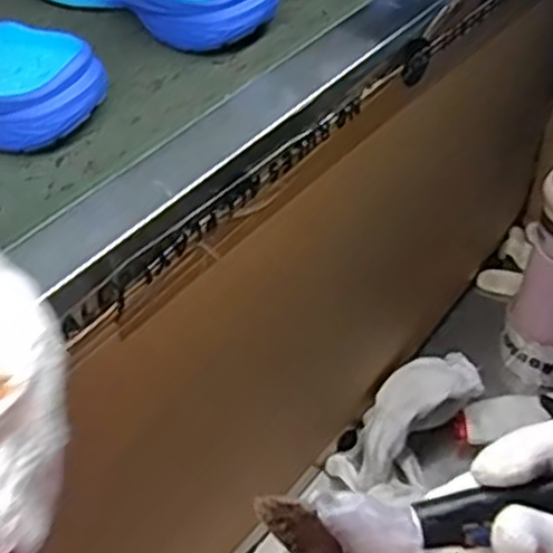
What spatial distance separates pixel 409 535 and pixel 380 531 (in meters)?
0.010

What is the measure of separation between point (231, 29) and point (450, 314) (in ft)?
1.657

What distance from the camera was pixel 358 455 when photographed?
0.764 metres

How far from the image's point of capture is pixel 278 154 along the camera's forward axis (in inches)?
18.26

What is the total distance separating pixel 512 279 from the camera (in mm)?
903

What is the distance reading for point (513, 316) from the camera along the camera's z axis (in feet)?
2.630

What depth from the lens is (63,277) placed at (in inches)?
14.65

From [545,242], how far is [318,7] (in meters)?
0.321

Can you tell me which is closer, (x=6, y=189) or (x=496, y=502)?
(x=496, y=502)

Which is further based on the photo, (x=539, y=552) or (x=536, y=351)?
(x=536, y=351)

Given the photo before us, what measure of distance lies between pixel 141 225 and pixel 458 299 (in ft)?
1.888

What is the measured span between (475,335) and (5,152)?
588 mm

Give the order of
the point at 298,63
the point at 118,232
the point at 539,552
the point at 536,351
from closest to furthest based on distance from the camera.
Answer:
1. the point at 539,552
2. the point at 118,232
3. the point at 298,63
4. the point at 536,351

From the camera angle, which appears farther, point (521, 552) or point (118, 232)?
point (118, 232)

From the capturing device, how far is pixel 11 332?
0.270 m

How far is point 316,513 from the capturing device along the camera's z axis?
0.282 m

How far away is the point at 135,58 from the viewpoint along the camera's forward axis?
0.505 metres

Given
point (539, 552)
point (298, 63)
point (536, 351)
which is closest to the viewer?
point (539, 552)

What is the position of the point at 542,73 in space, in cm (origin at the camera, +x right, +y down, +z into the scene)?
(27.4, -21.3, 82.6)

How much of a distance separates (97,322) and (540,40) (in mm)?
609

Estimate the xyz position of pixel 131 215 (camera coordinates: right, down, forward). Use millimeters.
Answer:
(-75, -32, 398)

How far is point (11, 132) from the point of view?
0.423 meters

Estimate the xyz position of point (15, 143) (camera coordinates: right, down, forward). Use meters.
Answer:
(-0.150, -0.075, 0.428)
